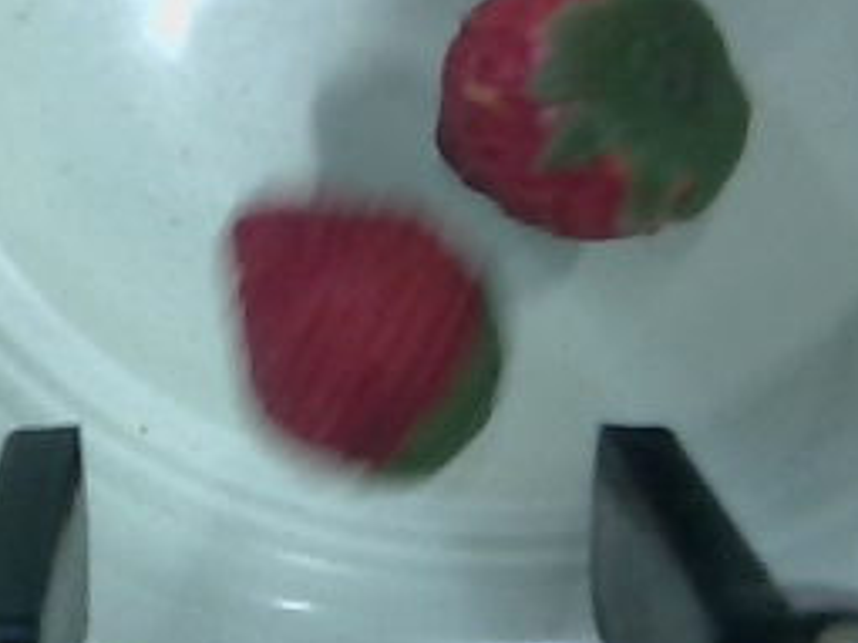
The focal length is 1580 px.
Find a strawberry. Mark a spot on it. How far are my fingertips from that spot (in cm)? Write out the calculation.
Where the fingertips would meet: at (341, 505), depth ~ 15.9 cm
Strawberry: at (593, 102), depth ~ 17.0 cm
Forward = object depth - fingertip depth = 17.0 - 15.9 = 1.1 cm
Right of the fingertips ~ 2.8 cm
Down from the fingertips ~ -4.1 cm
Distance = sqrt(forward**2 + right**2 + down**2) = sqrt(1.1**2 + 2.8**2 + (-4.1)**2) = 5.1 cm
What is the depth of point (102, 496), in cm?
23.5
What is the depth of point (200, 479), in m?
0.23
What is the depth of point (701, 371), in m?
0.20
